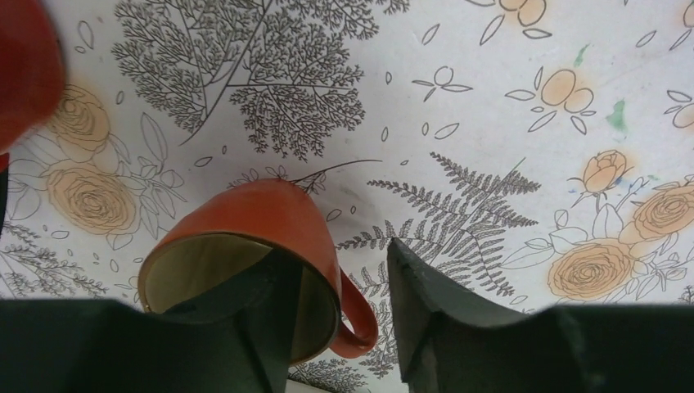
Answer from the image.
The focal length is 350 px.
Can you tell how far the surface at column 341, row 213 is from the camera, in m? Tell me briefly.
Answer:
Somewhere near 0.157 m.
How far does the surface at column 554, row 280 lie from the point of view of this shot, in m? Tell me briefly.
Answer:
The depth is 0.175 m.
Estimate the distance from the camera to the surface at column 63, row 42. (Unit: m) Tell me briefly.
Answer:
I'd estimate 0.122 m.
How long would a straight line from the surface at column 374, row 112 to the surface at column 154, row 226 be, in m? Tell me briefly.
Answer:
About 0.115 m.
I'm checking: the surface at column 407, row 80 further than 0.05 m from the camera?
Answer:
yes
